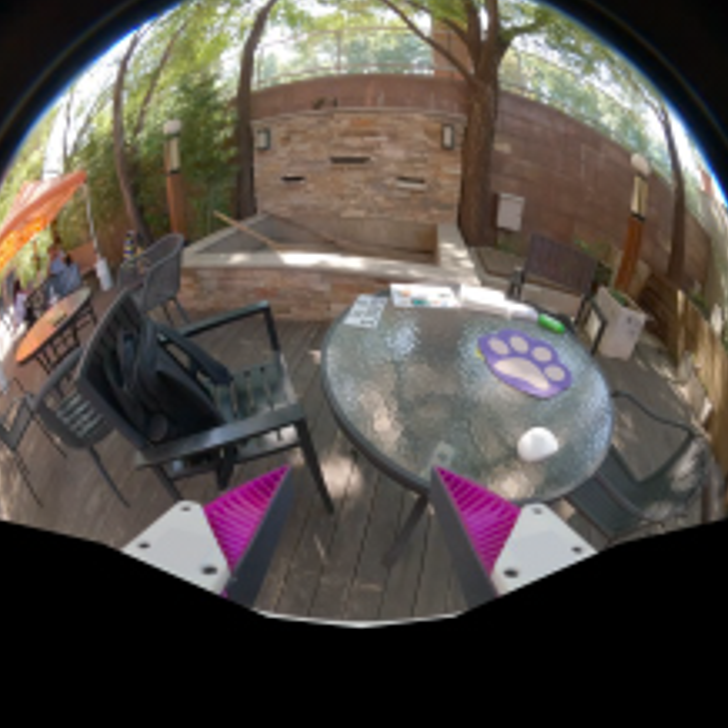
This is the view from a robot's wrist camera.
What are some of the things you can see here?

Tables, chairs, a backpack, trees, lamps, a wall

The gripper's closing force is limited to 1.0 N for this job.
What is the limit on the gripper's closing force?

The closing force is limited to 1.0 N.

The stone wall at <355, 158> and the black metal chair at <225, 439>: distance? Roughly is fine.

About 338 centimetres.

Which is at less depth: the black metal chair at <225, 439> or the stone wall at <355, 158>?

The black metal chair.

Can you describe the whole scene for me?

This is an outdoor wooden deck with patio tables and dark chairs, shaded by trees. A stone-faced wall with a low basin stands at the back, and an orange umbrella is off to the left. Two gripper fingers with magenta ribbed pads reach in from the bottom.

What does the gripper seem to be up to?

It seems to be approaching the patio table, perhaps to pick up or move one of the items on it, though the exact task isn't clear.

